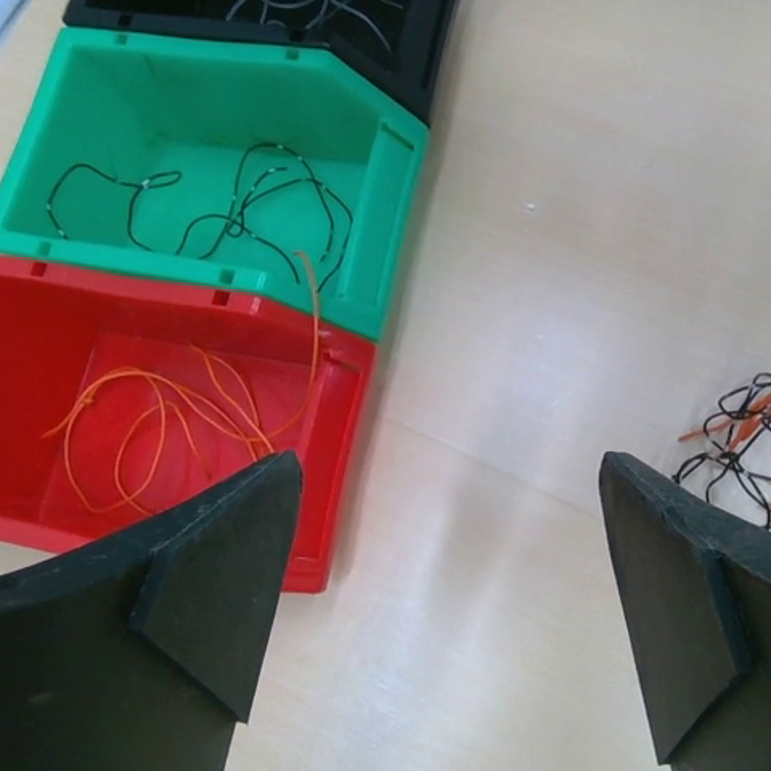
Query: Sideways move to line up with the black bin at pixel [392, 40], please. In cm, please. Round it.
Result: 4 centimeters to the left
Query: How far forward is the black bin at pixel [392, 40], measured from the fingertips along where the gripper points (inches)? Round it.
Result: 11 inches
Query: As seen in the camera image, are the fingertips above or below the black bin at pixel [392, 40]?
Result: below
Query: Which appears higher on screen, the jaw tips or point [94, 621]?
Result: the jaw tips
